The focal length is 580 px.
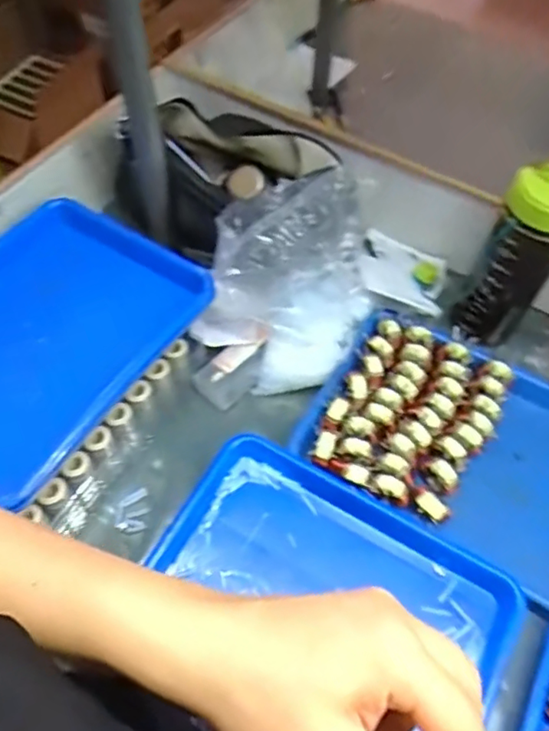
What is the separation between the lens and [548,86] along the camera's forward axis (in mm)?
1078

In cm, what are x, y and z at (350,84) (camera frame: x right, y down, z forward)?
(12.3, -45.9, 94.9)

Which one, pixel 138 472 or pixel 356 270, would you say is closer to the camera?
pixel 138 472

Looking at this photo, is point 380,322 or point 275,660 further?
point 380,322

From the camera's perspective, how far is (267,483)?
62.6 centimetres

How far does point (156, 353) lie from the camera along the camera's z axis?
0.60 metres

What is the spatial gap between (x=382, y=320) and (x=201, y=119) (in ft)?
1.05

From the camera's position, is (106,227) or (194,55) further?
(194,55)

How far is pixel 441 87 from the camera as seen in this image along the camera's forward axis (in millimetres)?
1018

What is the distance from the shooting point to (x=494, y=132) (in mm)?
1088

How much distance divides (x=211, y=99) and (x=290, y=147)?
0.12 meters

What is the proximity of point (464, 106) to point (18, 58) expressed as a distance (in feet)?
4.26

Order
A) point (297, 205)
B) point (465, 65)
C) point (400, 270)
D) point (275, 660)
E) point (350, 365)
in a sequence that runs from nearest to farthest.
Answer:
point (275, 660), point (297, 205), point (350, 365), point (400, 270), point (465, 65)

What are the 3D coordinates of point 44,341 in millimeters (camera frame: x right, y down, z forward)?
(-249, -26, 629)

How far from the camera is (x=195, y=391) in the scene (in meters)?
0.66

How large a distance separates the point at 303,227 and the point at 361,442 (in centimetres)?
23.3

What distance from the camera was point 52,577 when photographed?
0.872ft

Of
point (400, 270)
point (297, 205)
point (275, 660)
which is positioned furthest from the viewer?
point (400, 270)

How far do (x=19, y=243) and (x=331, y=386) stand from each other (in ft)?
1.25

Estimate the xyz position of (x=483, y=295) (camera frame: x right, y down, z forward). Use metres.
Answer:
(0.239, -0.080, 0.664)

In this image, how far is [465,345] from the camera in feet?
2.23

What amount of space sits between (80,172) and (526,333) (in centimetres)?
59.8

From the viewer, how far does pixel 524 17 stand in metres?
1.72
